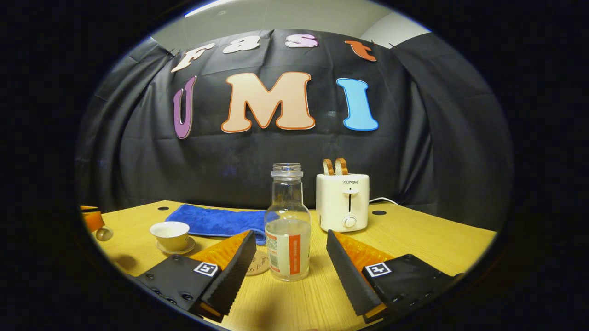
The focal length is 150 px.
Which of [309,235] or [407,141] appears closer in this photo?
[309,235]

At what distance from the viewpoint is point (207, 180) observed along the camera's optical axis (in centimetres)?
58.0

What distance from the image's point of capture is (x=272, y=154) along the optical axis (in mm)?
578

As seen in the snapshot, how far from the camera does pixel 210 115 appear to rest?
1.816 feet

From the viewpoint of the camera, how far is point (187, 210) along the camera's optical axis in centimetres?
40.0

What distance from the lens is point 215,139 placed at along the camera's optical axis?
56.9 centimetres

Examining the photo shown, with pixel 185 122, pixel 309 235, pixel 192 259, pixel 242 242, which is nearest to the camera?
pixel 192 259

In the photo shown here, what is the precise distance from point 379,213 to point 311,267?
1.378ft

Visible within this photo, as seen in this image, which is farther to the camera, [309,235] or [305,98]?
[305,98]

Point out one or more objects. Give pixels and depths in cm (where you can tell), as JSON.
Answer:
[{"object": "coaster", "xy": [258, 264], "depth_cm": 22.5}, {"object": "towel", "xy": [216, 221], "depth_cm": 36.1}, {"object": "toaster", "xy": [343, 201], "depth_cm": 36.7}, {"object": "water bottle", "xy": [288, 230]}]

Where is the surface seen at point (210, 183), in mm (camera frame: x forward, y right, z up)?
(582, -382, -74)

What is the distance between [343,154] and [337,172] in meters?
0.12

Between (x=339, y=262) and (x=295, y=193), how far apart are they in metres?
0.12

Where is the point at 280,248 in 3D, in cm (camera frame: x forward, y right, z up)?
(16.9, -1.9, -12.1)

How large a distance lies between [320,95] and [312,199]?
0.52 meters

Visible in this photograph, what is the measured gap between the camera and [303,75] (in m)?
0.56

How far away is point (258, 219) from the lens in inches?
16.48

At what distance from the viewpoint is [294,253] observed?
0.17m
